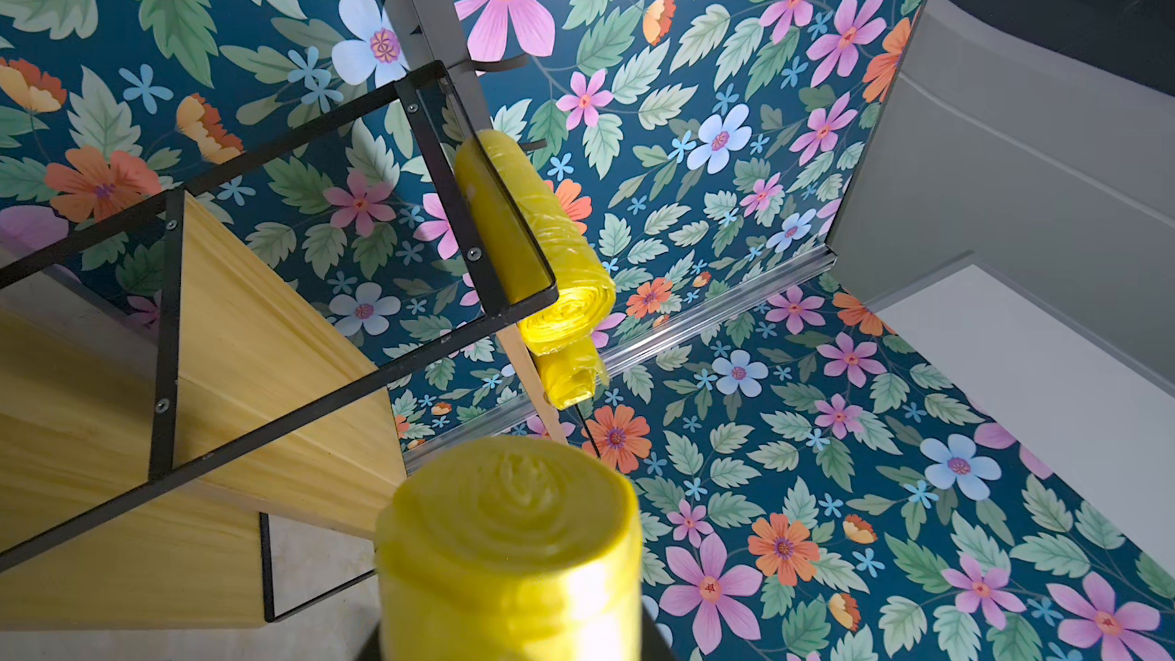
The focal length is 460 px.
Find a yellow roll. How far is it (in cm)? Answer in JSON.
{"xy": [555, 635], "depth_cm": 5.7}
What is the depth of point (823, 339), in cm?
81.9
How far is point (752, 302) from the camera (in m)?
0.88
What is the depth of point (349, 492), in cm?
36.5
